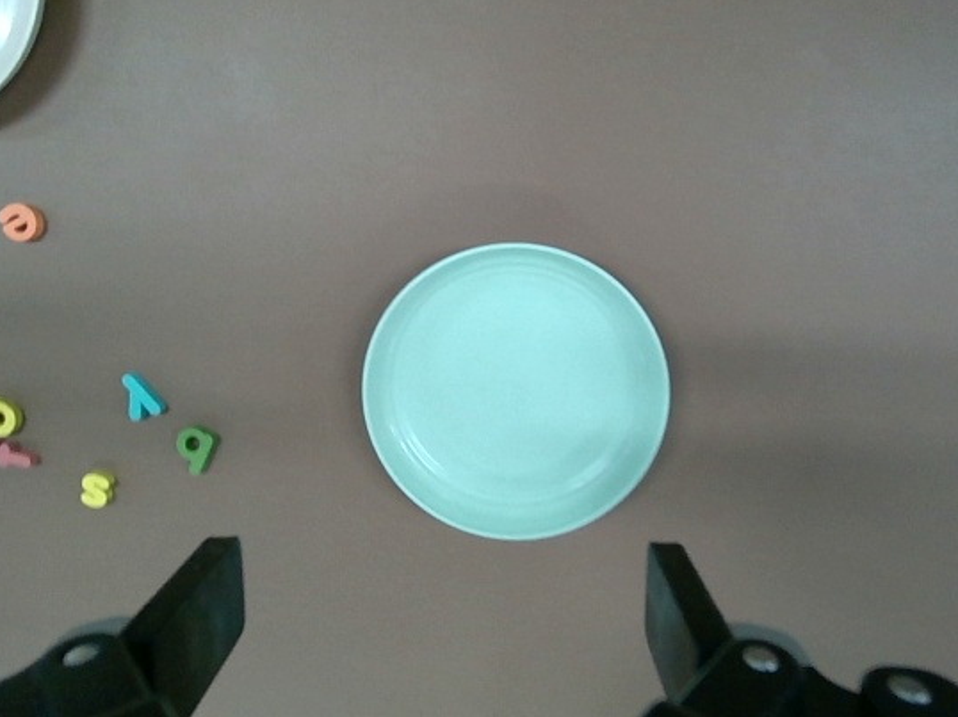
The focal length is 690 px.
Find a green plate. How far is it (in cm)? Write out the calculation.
Position in the image: (519, 390)
Opposite edges: (362, 392), (670, 392)
Size in pixels = 670 - 362 = 308 px
True size ≈ 20.0 cm
Distance = focal length × true size / size in pixels = 690 × 20.0 / 308 = 44.8 cm
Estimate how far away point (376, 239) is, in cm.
46.3
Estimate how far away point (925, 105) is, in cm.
43.3
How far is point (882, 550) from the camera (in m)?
0.477
